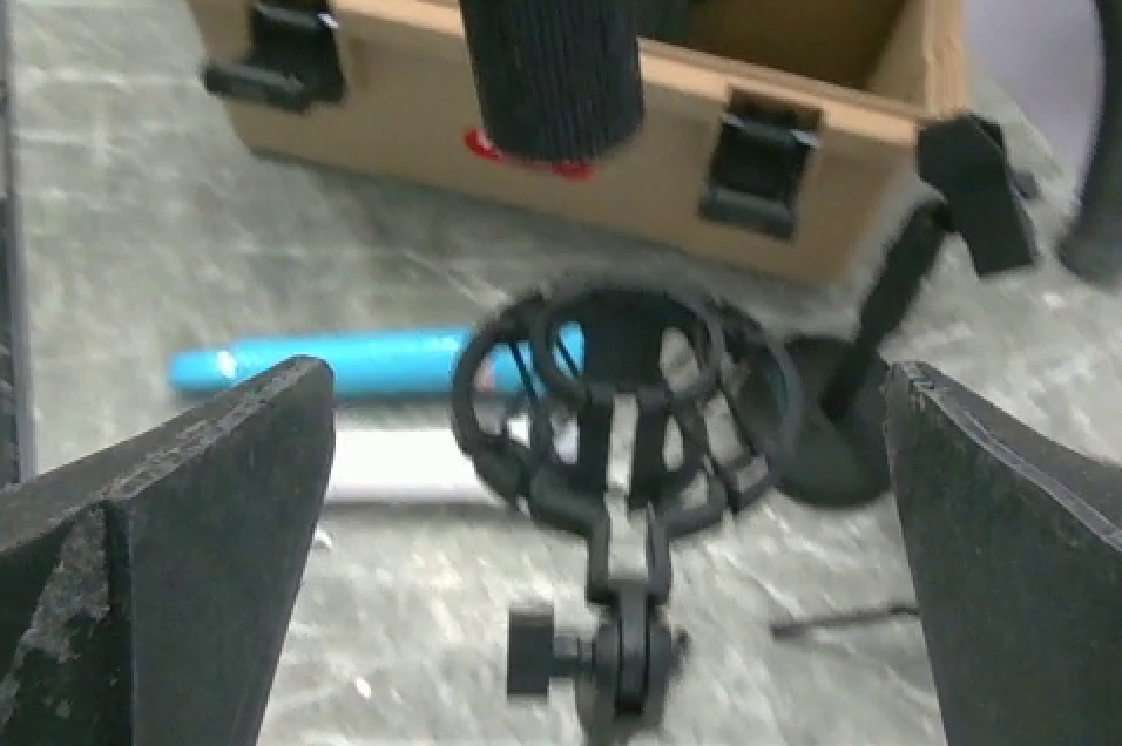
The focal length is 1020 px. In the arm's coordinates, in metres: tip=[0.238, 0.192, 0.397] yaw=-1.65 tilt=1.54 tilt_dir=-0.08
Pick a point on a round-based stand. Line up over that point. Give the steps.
Round-based stand: at (829, 475)
Where the gripper would land: (571, 603)
Gap right in the image ≈ 0.150 m
Gap up in the image ≈ 0.179 m
Image right, in the arm's axes = (cos(yaw), sin(yaw)) = (cos(-1.65), sin(-1.65)) = (-0.079, -0.997)
Image up, in the arm's axes = (-sin(yaw), cos(yaw)) = (0.997, -0.079)
Move = gap right × image right + gap up × image up = 0.150 × (-0.079, -0.997) + 0.179 × (0.997, -0.079) = (0.167, -0.164) m
Target = tip + move = (0.238, 0.192) + (0.167, -0.164) = (0.405, 0.028) m
Distance to move = √(0.167² + (-0.164)²) = 0.234 m
Already lined up (within 0.02 m)? 0.234 ≥ 0.02, so no
